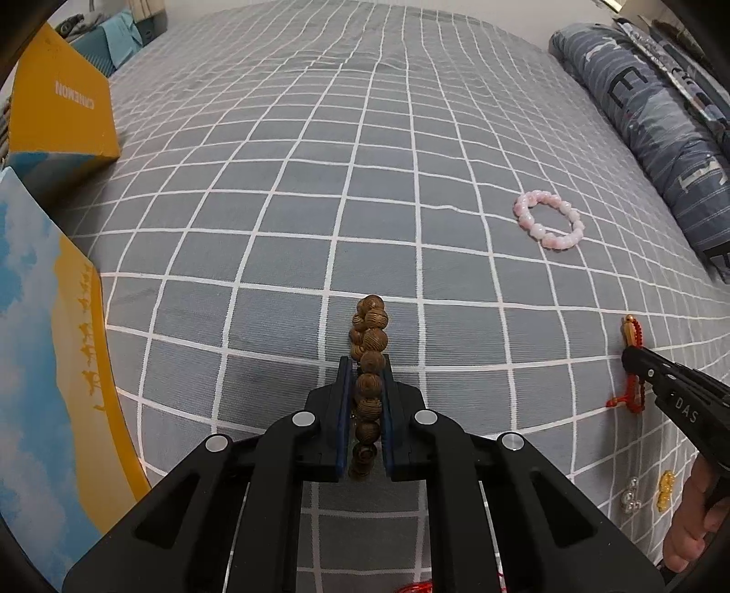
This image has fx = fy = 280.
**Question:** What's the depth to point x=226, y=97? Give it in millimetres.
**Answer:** 256 mm

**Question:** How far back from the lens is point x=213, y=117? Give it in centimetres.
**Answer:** 22.9 cm

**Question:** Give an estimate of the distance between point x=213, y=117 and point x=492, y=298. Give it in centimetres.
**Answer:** 32.3 cm

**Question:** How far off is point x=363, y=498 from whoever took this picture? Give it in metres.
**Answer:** 0.105 m

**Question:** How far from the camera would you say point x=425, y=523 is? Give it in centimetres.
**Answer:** 10.0 cm

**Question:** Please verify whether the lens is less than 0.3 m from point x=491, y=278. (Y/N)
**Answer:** Y

